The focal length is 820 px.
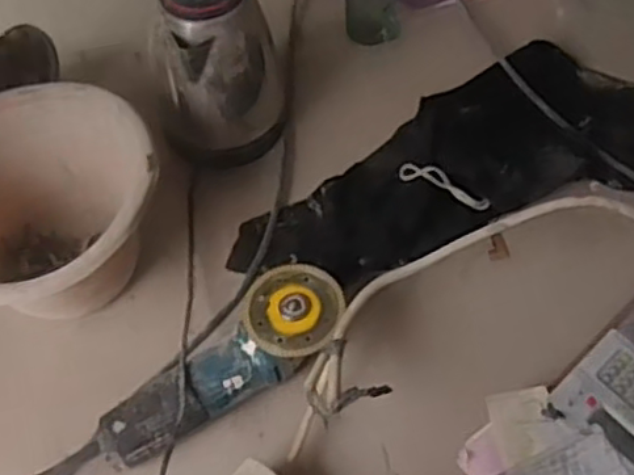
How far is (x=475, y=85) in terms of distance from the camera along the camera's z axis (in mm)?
1013

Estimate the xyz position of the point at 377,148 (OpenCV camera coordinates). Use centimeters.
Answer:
(7.4, -10.9, 99.5)

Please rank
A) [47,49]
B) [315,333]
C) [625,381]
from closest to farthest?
[625,381], [315,333], [47,49]

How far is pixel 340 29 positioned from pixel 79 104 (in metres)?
0.387

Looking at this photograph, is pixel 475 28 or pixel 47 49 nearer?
pixel 47 49

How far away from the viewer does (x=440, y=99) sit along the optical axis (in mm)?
1018

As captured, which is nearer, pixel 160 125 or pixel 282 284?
pixel 282 284

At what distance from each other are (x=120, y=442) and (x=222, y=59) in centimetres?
41.0

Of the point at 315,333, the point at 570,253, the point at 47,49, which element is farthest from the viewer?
the point at 47,49

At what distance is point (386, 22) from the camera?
1057mm

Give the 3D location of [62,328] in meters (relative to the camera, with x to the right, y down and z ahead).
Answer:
(-0.272, 0.097, 0.880)

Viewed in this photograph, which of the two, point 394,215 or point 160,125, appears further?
point 160,125

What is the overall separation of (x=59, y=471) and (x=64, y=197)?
30.5 cm

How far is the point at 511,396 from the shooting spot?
771mm

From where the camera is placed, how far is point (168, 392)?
2.583 feet

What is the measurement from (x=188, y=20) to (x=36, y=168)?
0.236 m

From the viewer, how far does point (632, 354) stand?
0.729 meters

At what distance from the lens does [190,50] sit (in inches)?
33.61

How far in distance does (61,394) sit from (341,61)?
54.3cm

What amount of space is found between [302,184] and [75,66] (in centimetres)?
36.9

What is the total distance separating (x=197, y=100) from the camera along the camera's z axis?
0.923 metres

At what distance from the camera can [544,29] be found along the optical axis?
3.656ft

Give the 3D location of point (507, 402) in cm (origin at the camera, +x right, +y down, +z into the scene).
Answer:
(17.7, 15.3, 76.7)
